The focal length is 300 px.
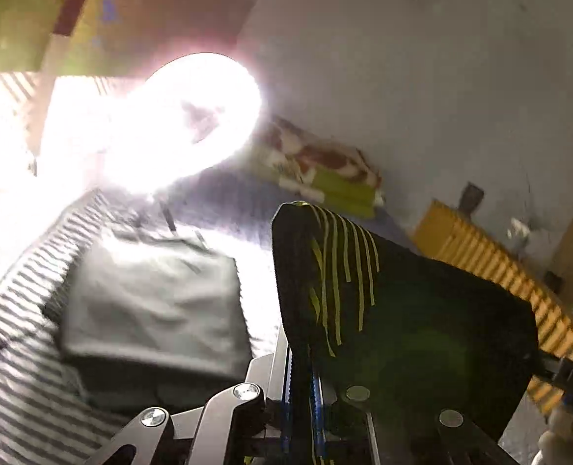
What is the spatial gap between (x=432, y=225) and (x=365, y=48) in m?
1.227

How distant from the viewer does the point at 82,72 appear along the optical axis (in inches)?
12.50

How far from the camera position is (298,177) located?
1.587 meters

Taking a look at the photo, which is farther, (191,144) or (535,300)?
(535,300)

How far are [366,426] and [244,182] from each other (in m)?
1.471

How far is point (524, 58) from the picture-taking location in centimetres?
151.5

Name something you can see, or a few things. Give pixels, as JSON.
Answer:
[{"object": "ring light", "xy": [192, 119]}, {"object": "bed", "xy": [5, 404]}, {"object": "black pants", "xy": [422, 330]}]

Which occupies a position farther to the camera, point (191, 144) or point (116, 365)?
point (191, 144)

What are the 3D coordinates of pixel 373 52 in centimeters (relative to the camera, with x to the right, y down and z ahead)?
(54.4, -118.0, 166.3)

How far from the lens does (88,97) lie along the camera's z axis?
0.376m

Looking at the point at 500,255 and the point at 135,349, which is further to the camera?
the point at 500,255

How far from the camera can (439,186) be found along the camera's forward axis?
1.984m

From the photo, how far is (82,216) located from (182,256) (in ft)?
1.291

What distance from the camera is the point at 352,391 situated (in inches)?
2.95

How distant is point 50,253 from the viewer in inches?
20.49

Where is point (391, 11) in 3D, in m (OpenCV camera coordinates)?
(0.666, -1.492, 1.536)

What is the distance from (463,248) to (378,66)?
1.252 metres

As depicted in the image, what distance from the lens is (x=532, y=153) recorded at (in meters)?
1.811
